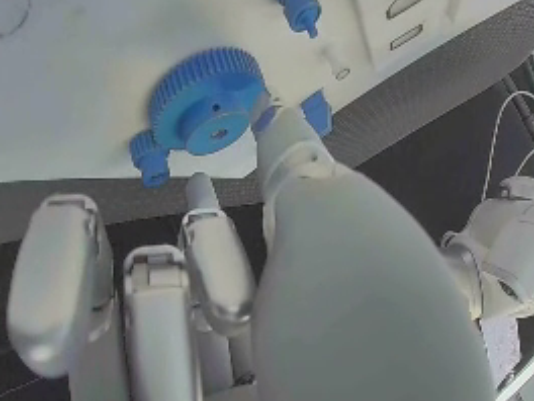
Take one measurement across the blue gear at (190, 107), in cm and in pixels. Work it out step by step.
Actual size ≈ 5.7 cm
Opposite edges: (150, 121), (264, 83)
Size in the image = √((264 − 150)² + (121 − 83)²) = 120 px
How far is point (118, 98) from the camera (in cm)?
10.3
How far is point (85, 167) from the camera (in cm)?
13.2
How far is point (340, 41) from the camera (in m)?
0.147
